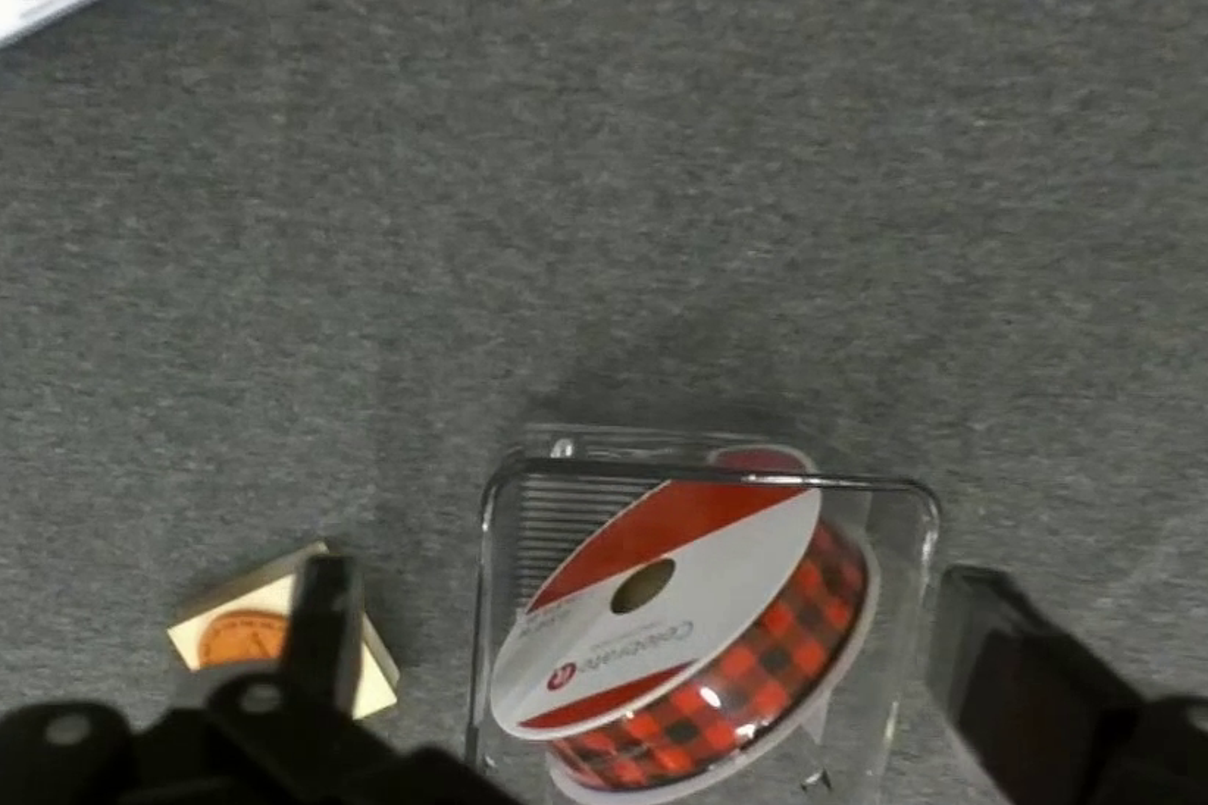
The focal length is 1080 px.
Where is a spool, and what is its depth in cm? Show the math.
Location: (684, 641)
Endpoints: (547, 757), (833, 524)
Size in the image = sqrt((833 - 547)^2 + (757 - 524)^2) = 369 px
True size ≈ 8.4 cm
Distance = focal length * true size / size in the image = 1080 * 8.4 / 369 = 24.6 cm
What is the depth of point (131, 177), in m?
0.287
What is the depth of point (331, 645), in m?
0.131
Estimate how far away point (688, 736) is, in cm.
23.0
